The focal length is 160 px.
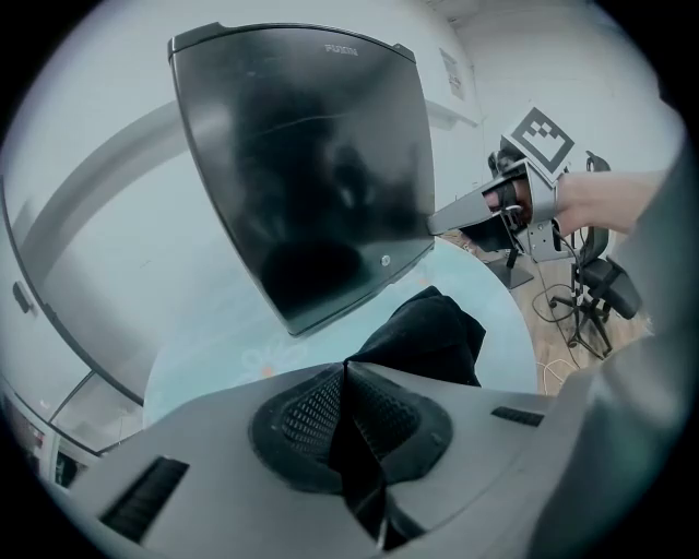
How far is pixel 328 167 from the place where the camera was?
0.593 ft

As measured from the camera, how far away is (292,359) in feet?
0.846

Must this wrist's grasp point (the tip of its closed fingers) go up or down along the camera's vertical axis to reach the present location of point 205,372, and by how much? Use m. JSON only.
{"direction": "down", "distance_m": 0.141}

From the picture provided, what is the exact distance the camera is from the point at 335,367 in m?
0.100

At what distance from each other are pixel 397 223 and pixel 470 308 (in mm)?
205

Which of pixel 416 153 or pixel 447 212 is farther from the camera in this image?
pixel 416 153

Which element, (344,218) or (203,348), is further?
(203,348)

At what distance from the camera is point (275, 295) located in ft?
0.702

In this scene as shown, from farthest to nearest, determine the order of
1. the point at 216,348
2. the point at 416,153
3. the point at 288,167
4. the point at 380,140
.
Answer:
the point at 216,348 > the point at 416,153 > the point at 380,140 > the point at 288,167

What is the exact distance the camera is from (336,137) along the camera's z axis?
16.7 centimetres

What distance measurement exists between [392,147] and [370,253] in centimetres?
17.9

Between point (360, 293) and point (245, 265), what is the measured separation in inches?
7.61

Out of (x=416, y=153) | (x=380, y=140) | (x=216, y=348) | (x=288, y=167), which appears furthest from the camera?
(x=216, y=348)

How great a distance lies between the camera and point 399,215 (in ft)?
0.916

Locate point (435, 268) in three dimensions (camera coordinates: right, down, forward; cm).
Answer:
(20.4, -3.0, 36.4)

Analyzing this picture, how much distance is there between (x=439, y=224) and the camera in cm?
17.6

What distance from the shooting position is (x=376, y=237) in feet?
0.878

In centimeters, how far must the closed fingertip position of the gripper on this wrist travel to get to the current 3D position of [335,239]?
16.5

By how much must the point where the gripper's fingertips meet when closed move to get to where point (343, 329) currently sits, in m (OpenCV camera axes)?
(-0.018, 0.035, 0.180)

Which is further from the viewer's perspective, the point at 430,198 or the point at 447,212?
the point at 430,198

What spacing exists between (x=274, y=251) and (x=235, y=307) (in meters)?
0.345

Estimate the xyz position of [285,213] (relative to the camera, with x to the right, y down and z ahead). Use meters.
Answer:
(-0.075, -0.079, 0.178)

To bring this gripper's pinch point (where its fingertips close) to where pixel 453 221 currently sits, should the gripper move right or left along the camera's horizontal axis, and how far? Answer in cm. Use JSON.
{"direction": "right", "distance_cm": 11.0}

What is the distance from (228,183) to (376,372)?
214 mm

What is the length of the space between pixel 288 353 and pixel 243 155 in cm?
29.5

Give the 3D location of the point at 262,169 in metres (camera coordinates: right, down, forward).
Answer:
(-0.092, -0.119, 0.144)

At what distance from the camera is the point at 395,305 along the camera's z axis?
307 mm
